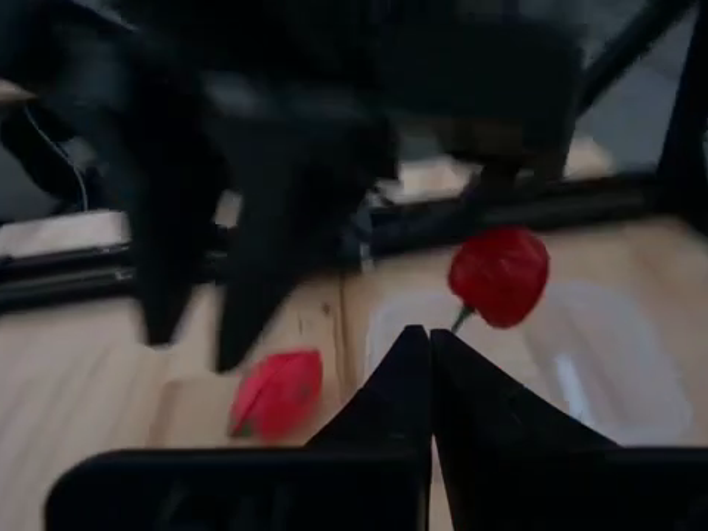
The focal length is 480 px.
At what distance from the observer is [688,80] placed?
391 mm

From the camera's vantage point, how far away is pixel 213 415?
13.45 inches

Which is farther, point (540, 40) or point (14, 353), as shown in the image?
point (14, 353)

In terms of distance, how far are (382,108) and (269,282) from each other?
0.176 feet

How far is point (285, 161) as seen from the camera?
0.362ft

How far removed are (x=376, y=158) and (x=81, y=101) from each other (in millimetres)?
80

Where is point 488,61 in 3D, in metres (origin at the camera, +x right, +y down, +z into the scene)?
(0.025, -0.037, 0.085)

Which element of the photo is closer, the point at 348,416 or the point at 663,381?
the point at 348,416

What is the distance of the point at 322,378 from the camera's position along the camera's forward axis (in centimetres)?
32.3

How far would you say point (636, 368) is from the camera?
316 millimetres

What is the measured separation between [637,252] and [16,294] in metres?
0.58

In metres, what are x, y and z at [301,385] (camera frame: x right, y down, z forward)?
(-0.033, 0.077, 0.307)

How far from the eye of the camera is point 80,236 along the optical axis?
0.57 meters

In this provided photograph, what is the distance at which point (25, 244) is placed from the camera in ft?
1.90

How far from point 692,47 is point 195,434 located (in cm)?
49.7

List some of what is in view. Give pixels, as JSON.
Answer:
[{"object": "red berry", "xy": [500, 276]}]

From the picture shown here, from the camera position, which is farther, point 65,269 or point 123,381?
point 65,269

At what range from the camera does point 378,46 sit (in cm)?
9.3
